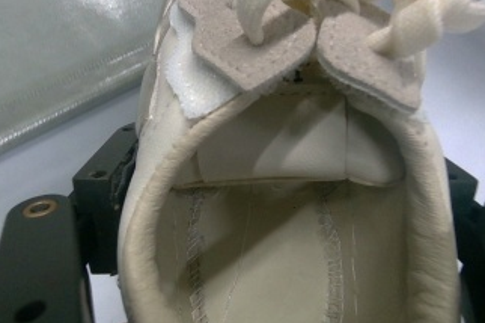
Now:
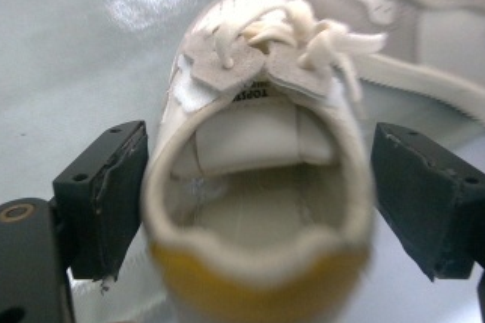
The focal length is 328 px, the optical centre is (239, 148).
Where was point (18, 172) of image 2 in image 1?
out of view
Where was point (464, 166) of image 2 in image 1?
on the gripper
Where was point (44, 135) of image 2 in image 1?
[16, 5]
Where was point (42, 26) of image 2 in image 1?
out of view
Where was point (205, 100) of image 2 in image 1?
moved
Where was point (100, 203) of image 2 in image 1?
on the gripper
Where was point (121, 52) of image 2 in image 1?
out of view
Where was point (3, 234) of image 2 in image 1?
on the gripper
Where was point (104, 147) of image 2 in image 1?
on the gripper
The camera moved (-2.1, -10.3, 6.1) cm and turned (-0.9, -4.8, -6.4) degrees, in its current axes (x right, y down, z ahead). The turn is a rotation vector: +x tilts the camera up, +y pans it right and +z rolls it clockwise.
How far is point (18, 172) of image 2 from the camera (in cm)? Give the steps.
Same point in image 1: out of view, so can't triangulate
Estimated depth ≈ 14.9 cm
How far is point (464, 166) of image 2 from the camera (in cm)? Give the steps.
Same point in image 1: it moves with the camera, so can't triangulate
Estimated depth ≈ 7.8 cm
